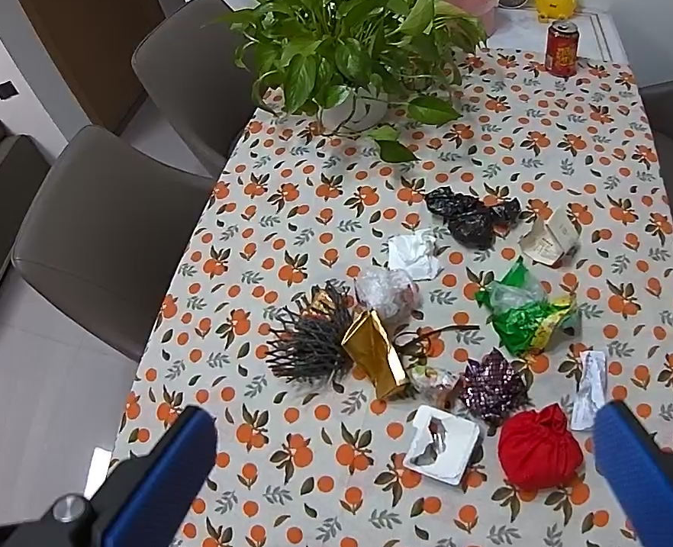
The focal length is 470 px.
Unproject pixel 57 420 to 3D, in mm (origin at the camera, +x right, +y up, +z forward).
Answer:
(-1123, -564, 1551)

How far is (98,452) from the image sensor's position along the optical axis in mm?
1455

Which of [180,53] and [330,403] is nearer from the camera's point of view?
[330,403]

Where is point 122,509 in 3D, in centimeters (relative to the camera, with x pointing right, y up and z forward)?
(-4.6, -4.8, 8.1)

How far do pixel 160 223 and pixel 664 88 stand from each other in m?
1.310

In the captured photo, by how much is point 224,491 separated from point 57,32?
2295 mm

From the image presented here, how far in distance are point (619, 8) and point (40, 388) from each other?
2.412m

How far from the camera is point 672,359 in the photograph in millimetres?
487

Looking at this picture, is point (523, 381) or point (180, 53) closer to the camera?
point (523, 381)

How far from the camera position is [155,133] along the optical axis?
7.921 feet

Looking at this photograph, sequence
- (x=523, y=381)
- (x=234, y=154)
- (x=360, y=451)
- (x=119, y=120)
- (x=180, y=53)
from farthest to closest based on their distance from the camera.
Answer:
(x=119, y=120), (x=180, y=53), (x=234, y=154), (x=360, y=451), (x=523, y=381)

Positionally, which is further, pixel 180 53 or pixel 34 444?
pixel 34 444

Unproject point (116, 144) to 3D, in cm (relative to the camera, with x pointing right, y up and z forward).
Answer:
(-48.8, 27.7, 91.8)

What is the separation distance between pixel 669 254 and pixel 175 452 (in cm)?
70.4

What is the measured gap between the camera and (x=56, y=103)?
75.36 inches

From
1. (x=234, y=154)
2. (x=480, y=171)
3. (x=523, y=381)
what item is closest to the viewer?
(x=523, y=381)

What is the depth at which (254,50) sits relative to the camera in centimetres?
74.8

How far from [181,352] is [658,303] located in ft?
2.261

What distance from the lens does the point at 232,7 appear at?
1264 mm

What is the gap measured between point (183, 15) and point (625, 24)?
1200 mm

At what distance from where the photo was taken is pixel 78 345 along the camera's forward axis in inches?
67.61

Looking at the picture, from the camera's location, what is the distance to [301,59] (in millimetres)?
618

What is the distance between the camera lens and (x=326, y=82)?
2.146 ft
